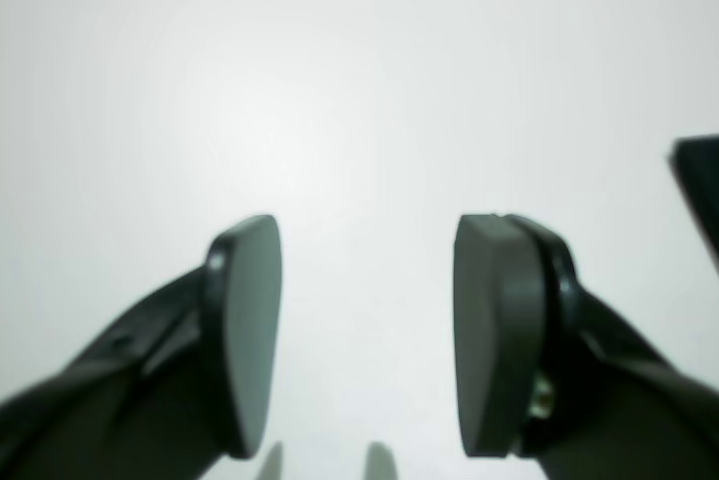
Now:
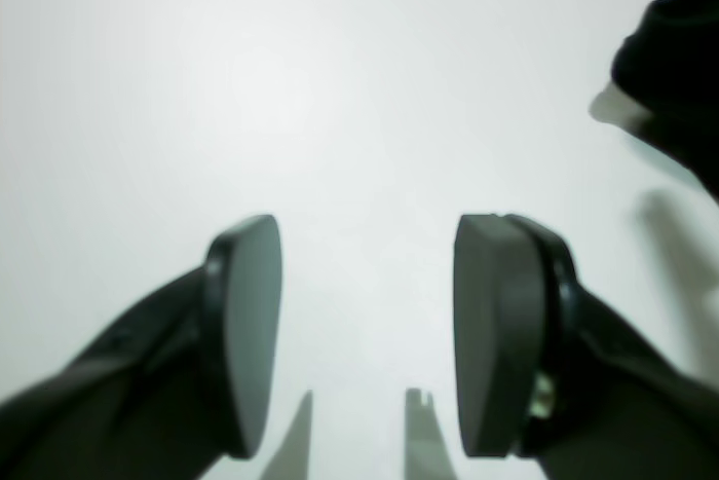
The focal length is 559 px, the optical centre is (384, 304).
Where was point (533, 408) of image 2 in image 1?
on the gripper
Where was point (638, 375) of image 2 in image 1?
on the gripper
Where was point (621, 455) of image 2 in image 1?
on the gripper
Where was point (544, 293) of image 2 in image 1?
on the gripper
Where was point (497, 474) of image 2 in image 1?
out of view
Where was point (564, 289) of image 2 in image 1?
on the gripper
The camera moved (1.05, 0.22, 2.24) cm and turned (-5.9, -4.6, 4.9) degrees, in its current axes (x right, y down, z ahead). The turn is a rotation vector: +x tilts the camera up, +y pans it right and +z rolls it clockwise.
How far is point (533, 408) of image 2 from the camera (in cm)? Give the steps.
In image 1: it moves with the camera, so can't triangulate
Depth by eye ~ 8.7 cm
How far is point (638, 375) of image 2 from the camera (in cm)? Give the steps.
In image 1: it moves with the camera, so can't triangulate
Depth by eye ~ 7.0 cm
